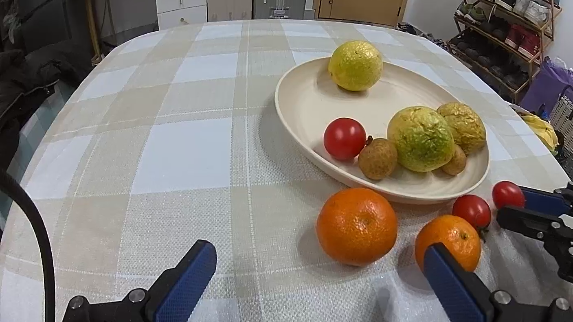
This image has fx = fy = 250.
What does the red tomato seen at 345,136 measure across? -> 31 mm
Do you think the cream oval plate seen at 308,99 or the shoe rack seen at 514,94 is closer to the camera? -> the cream oval plate
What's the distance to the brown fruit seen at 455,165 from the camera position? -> 198 mm
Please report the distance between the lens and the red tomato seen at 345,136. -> 179 mm
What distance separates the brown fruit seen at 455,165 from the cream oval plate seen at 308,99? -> 158 mm
